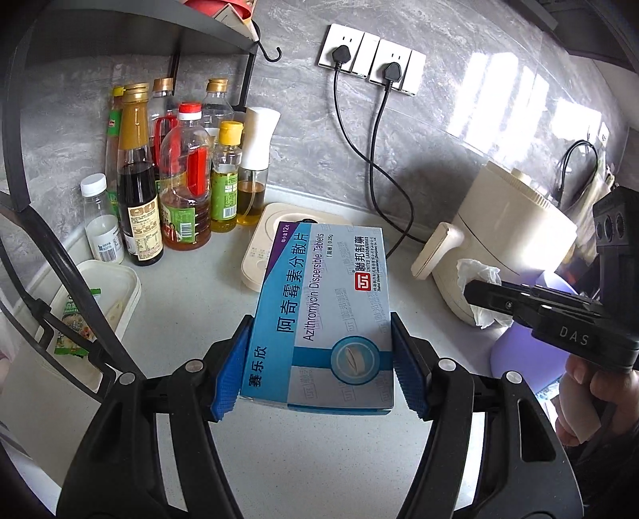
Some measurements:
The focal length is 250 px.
What depth would a depth sensor at the camera report for the surface at x=139, y=177? Roughly is fine. Answer: Depth: 229 millimeters.
Does the surface at x=312, y=448 sit beyond the 420 millimeters mark from the camera? Answer: no
Estimate the camera's range to the surface at x=467, y=155. Roughly is fine. Answer: Roughly 407 millimeters.
